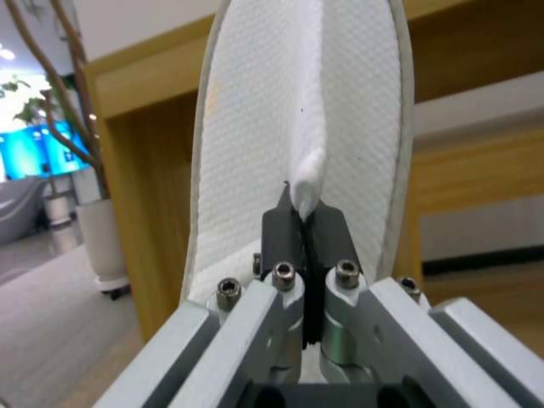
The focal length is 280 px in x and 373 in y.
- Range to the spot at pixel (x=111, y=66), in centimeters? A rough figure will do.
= 58
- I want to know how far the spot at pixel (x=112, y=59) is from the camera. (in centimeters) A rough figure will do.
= 57
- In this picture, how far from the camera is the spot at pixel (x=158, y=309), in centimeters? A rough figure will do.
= 73
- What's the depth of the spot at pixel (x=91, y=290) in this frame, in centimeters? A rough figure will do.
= 203
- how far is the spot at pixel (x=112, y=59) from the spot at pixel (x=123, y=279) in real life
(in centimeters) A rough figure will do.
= 142
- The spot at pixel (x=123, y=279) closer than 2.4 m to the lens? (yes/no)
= Yes
